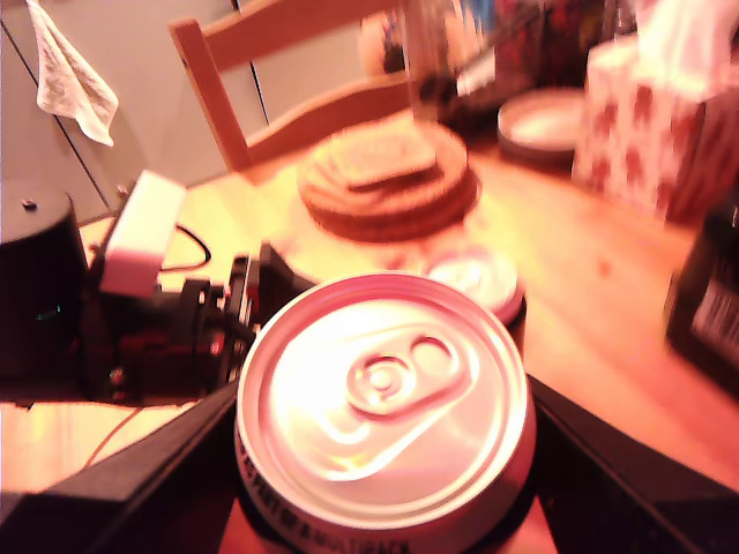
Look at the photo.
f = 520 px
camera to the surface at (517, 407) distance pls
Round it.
9 cm.

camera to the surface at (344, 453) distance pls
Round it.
9 cm.

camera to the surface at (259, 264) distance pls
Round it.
34 cm.

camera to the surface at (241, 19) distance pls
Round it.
60 cm.

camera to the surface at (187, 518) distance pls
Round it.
9 cm.

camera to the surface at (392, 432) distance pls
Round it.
9 cm.

